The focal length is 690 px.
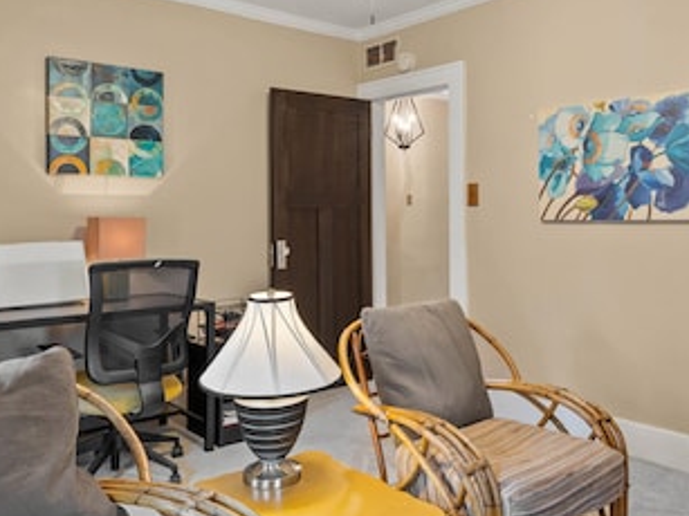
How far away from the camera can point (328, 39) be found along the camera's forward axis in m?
4.87

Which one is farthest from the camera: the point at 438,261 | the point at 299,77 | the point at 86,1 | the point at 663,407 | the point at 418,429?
the point at 438,261

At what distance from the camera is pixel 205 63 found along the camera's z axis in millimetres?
4299

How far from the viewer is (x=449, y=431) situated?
2.20 meters

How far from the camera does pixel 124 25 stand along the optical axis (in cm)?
400

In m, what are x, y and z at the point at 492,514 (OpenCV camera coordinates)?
(0.44, 0.74, 2.02)

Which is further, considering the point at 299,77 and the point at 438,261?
the point at 438,261

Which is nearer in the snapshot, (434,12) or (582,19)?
(582,19)

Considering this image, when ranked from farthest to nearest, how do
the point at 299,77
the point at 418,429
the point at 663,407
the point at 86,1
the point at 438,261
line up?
the point at 438,261
the point at 299,77
the point at 86,1
the point at 663,407
the point at 418,429

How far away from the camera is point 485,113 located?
4.05 m

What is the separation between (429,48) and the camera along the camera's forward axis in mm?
4405

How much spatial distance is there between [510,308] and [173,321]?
1.88m

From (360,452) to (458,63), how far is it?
2.37 m

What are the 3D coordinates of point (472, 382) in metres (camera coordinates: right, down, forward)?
(0.51, 0.48, 2.69)

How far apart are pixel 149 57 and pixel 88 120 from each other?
0.53 m

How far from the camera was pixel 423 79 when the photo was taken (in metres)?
4.45

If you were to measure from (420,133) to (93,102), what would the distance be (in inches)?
116

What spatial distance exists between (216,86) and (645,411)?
311cm

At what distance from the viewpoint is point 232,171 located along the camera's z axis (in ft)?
14.6

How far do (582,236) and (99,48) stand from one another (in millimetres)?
2858

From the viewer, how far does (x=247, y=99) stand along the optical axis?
4493mm

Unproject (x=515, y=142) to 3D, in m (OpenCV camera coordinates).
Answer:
(1.00, -0.68, 3.89)

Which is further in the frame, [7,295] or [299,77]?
[299,77]
